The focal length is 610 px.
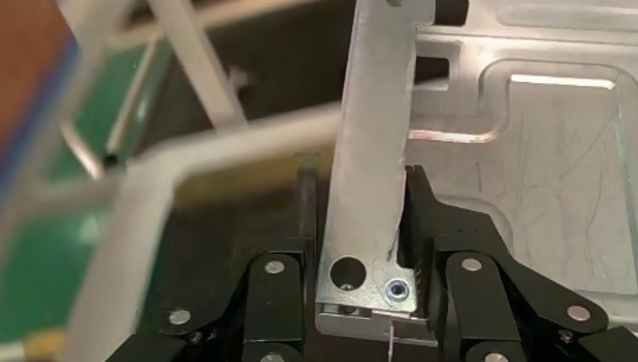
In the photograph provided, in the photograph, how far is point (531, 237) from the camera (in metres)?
0.177

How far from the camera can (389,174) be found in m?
0.160

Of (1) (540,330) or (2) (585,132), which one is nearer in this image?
(1) (540,330)

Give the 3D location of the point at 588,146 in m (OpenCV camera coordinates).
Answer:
(0.086, -0.011, 0.191)

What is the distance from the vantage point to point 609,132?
19.3 centimetres

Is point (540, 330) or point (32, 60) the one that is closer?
point (540, 330)

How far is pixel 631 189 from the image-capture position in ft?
0.592

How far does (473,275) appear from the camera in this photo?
114mm

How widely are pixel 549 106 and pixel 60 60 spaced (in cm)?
19.0

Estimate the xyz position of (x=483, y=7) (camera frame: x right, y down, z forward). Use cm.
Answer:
(5.7, -6.0, 20.7)

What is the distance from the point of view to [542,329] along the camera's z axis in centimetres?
10.6

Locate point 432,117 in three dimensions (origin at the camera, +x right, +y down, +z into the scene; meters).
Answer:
(0.038, -0.021, 0.204)

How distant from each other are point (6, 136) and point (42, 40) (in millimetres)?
47

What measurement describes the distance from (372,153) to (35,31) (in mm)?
147

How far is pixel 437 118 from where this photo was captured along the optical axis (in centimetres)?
20.3

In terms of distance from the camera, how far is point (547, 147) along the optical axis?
193 mm

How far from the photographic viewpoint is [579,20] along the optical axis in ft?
0.668

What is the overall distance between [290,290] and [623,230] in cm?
11.3

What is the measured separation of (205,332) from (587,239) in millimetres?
120

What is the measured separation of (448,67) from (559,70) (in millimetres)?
38
